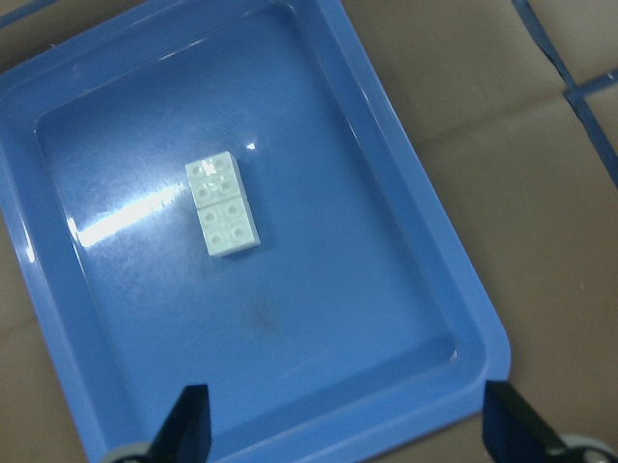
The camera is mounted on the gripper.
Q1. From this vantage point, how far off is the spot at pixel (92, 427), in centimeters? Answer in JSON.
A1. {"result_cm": 27.9}

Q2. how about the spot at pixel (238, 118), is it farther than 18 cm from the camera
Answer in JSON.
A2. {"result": true}

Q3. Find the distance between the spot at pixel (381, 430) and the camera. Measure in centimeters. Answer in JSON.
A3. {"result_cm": 26.2}

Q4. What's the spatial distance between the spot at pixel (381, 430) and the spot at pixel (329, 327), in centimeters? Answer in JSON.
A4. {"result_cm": 7.1}

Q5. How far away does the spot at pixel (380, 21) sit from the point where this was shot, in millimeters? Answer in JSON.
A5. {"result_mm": 326}

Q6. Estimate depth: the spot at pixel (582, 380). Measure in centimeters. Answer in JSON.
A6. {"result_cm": 28.1}

